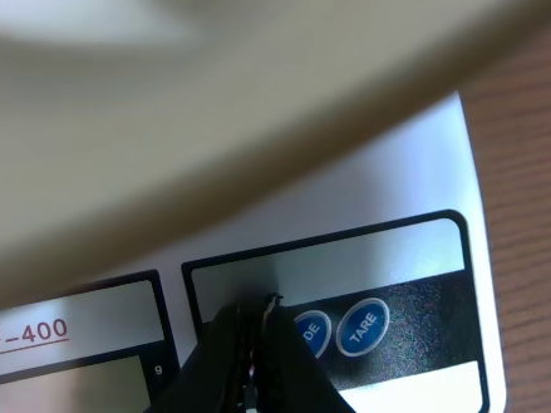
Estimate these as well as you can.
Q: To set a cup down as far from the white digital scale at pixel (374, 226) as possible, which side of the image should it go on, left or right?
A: left
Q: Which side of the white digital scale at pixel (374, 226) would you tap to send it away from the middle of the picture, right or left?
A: left
